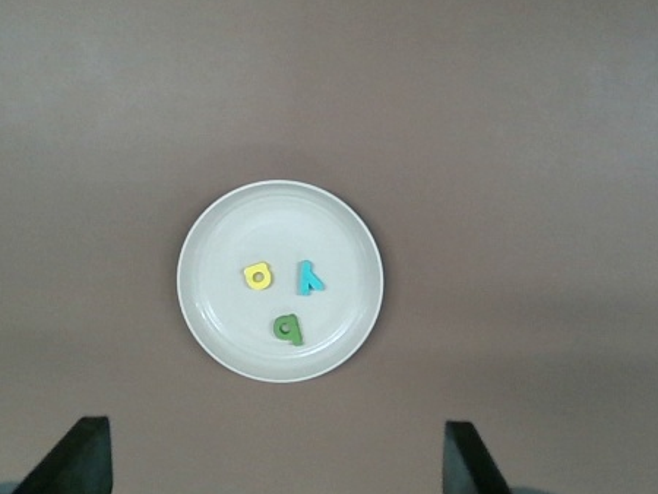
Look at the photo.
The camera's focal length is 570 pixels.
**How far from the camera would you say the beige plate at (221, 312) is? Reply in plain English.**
The camera is separated from the beige plate at (221, 312) by 56.8 cm.

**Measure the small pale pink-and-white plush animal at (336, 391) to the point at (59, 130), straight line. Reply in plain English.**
There isn't a small pale pink-and-white plush animal in this view.

